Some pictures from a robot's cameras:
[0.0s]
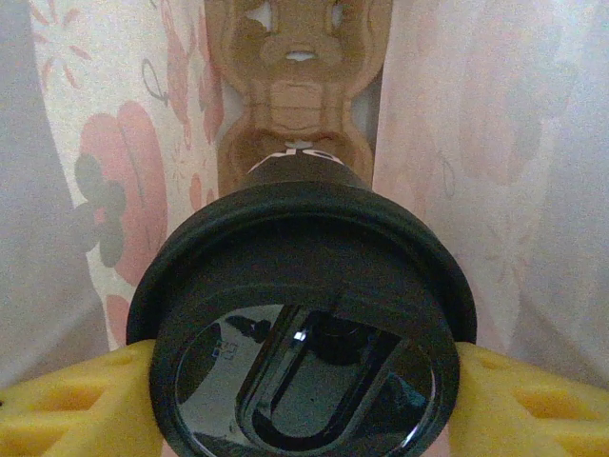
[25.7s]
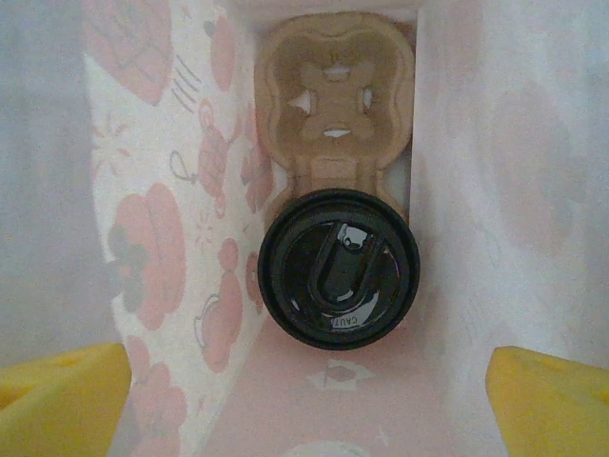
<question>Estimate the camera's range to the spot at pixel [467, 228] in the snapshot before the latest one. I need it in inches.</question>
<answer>5.8 inches</answer>
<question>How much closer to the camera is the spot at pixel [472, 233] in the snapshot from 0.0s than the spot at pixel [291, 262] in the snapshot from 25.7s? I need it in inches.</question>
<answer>2.1 inches</answer>
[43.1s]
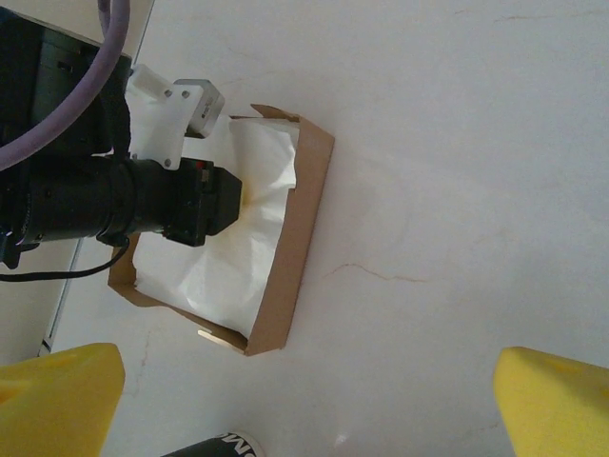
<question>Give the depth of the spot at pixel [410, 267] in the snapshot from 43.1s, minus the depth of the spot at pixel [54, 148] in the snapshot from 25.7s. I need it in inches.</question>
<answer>8.1 inches</answer>
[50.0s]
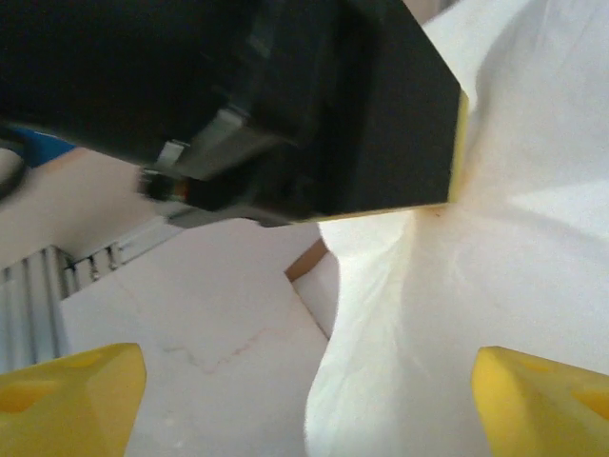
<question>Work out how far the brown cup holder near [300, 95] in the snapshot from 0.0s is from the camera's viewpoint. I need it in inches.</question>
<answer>9.4 inches</answer>
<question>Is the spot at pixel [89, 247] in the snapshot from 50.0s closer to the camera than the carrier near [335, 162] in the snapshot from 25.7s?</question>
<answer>no</answer>
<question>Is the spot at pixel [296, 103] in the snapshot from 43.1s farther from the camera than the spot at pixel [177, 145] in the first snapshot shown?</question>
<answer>yes</answer>
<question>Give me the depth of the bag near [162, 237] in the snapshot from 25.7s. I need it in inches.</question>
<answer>5.7 inches</answer>
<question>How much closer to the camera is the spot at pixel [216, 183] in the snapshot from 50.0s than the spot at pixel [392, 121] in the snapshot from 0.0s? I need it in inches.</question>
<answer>5.3 inches</answer>
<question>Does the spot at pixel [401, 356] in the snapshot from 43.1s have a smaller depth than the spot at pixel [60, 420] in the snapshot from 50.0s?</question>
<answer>no</answer>
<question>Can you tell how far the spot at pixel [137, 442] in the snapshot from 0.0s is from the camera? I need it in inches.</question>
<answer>2.9 inches</answer>
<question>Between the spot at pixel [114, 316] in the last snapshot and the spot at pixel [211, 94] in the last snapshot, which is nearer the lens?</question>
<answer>the spot at pixel [211, 94] in the last snapshot</answer>
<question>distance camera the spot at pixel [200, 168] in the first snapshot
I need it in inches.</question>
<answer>7.7 inches</answer>
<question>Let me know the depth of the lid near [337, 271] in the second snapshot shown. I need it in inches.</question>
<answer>7.5 inches</answer>
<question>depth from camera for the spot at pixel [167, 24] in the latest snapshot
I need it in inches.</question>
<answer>2.5 inches</answer>
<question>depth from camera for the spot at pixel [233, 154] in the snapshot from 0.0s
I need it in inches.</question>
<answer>9.8 inches</answer>
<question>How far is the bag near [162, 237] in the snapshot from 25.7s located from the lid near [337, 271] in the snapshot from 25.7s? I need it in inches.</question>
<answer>3.5 inches</answer>
